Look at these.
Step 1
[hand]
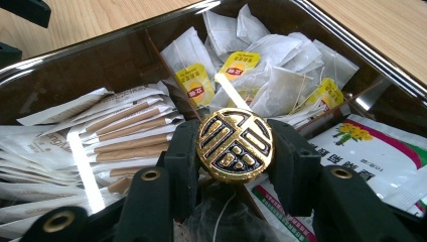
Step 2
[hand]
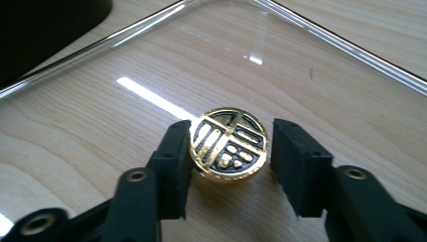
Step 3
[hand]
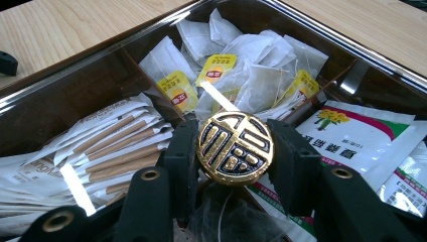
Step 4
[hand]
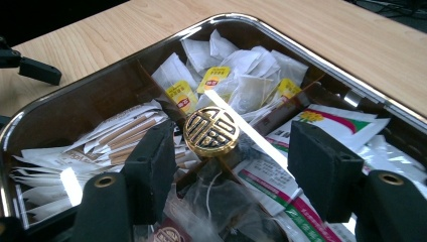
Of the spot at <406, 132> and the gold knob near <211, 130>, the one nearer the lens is the gold knob near <211, 130>.
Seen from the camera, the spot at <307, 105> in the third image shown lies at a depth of 15 centimeters.
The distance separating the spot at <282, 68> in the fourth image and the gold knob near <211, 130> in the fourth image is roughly 12 centimeters.
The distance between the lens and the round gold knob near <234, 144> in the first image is 9 centimeters.
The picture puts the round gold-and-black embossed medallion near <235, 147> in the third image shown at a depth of 9 centimeters.
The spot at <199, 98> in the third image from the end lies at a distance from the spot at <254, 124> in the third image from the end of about 5 centimeters.
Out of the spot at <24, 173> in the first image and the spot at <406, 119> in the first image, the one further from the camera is the spot at <406, 119> in the first image.
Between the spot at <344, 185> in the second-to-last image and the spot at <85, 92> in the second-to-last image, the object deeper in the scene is the spot at <85, 92> in the second-to-last image.
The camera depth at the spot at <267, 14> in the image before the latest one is 19 centimeters.
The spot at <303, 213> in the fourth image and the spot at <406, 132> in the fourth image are 10 centimeters apart.
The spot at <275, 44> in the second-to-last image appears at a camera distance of 17 centimeters.
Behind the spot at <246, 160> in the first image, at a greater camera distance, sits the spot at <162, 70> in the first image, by 10 centimeters.
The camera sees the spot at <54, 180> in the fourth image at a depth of 15 centimeters.
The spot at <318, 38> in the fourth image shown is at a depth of 30 centimeters.
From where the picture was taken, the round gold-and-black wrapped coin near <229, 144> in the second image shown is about 9 centimeters away.
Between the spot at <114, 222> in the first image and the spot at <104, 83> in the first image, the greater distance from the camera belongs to the spot at <104, 83> in the first image.
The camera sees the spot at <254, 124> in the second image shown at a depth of 9 centimeters.
